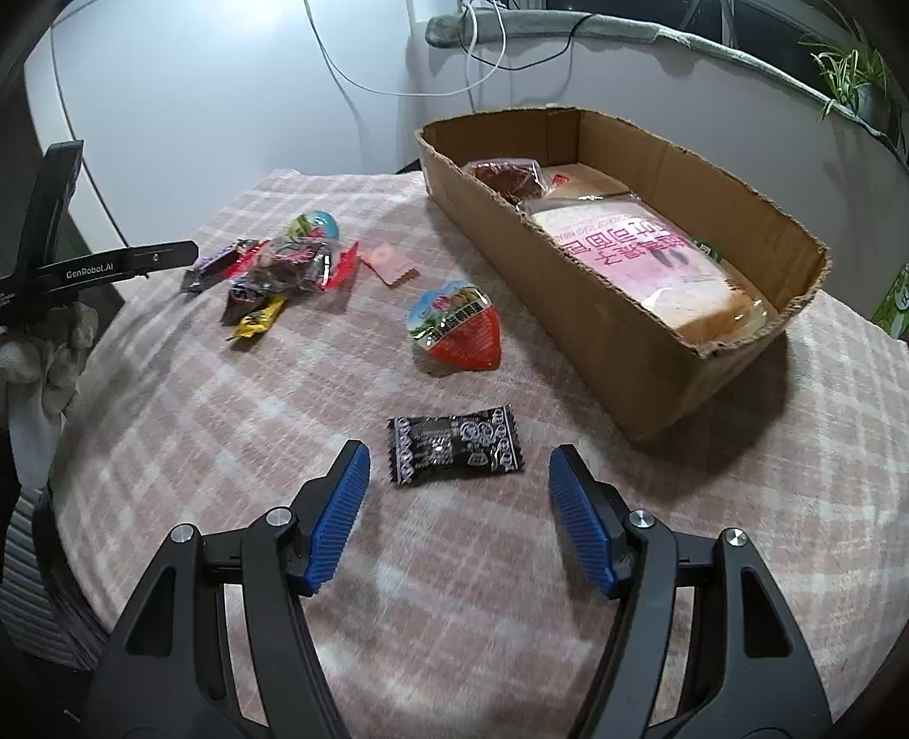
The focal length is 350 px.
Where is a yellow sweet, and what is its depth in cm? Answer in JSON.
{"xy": [256, 318], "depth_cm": 19.1}
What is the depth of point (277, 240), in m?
0.203
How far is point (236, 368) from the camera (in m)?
0.175
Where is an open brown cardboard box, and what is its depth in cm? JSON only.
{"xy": [602, 318], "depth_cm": 10.9}
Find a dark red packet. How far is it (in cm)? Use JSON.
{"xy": [505, 175], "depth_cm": 20.6}
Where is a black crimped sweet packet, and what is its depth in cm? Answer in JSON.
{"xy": [453, 444], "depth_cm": 13.0}
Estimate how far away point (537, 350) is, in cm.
16.4
